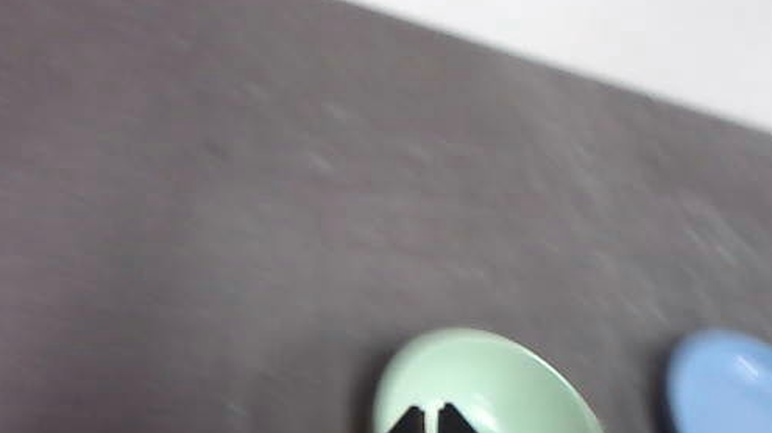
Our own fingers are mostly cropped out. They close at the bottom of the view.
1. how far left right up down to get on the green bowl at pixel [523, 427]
5 cm to the right and 18 cm down in the gripper's own frame.
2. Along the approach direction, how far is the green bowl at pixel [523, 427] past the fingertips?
Close to 26 cm.
